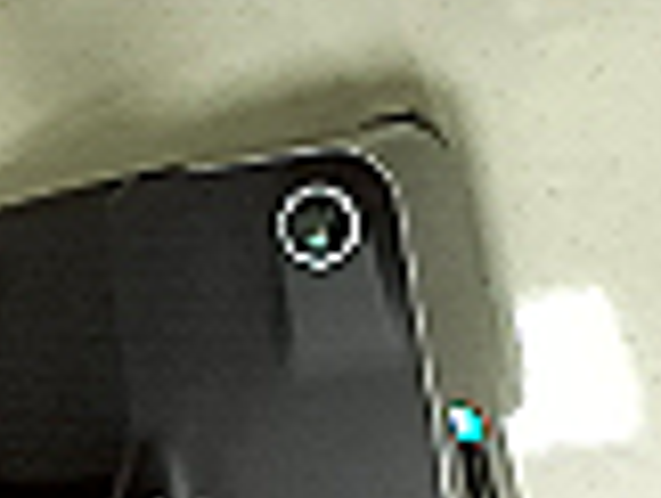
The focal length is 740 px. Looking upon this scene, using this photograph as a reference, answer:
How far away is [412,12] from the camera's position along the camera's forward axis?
2.430ft

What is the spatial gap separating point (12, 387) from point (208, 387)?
0.219 metres

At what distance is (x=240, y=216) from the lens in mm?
506

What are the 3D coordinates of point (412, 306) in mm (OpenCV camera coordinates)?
(51, 36, 471)

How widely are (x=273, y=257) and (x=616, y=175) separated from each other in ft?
1.220

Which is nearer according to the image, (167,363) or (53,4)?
(167,363)

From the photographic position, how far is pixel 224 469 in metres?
0.510

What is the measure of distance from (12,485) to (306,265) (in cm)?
33.8

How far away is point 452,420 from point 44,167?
25.26 inches

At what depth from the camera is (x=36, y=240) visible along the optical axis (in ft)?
2.046

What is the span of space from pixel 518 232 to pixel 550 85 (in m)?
0.143

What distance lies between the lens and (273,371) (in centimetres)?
49.9

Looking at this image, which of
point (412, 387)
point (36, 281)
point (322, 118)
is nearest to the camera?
point (412, 387)

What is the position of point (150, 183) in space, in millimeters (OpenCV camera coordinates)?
(-132, -48, 534)

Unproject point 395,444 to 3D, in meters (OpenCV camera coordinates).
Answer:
(0.040, 0.123, 0.473)

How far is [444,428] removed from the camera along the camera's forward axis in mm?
470

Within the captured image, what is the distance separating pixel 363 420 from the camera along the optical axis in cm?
47.9

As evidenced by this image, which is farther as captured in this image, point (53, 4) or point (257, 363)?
point (53, 4)

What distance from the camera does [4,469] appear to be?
24.32 inches

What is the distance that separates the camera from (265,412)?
1.644 ft

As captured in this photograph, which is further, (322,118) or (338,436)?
(322,118)

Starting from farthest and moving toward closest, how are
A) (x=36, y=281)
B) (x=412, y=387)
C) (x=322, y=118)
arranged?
(x=322, y=118)
(x=36, y=281)
(x=412, y=387)

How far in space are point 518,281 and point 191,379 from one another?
36.2 centimetres
